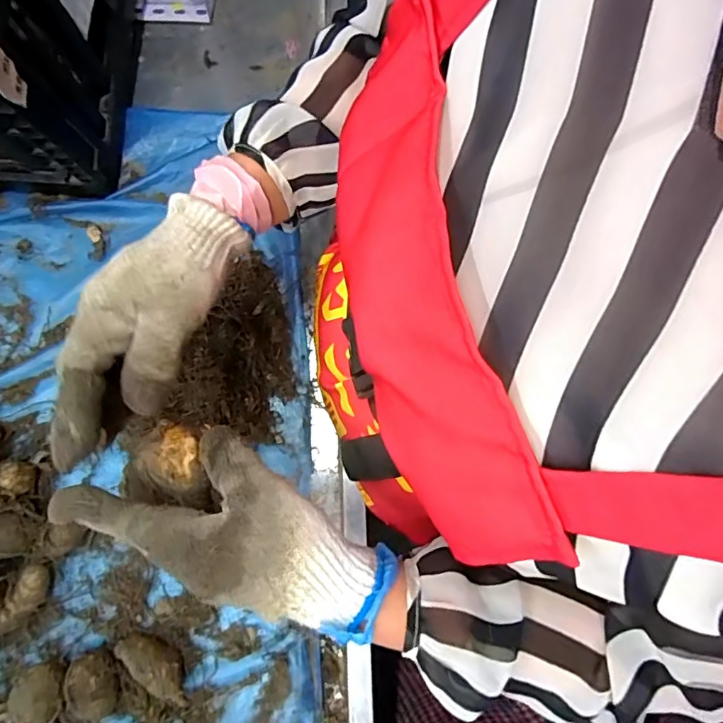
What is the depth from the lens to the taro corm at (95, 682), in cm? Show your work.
Opposite edges: (92, 651), (91, 722)
Real size across the view ≈ 6.0 cm
Size in pixels = √((92 - 91)² + (722 - 651)²) = 71 px
Focal length ≈ 520 px
Distance = focal length · real size / size in pixels = 520 · 6.0 / 71 = 43.9 cm
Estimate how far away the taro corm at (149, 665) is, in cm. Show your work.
Opposite edges: (118, 641), (185, 704)
Real size across the view ≈ 7.8 cm
Size in pixels = √((185 - 118)² + (704 - 641)²) = 92 px
Distance = focal length · real size / size in pixels = 520 · 7.8 / 92 = 44.1 cm
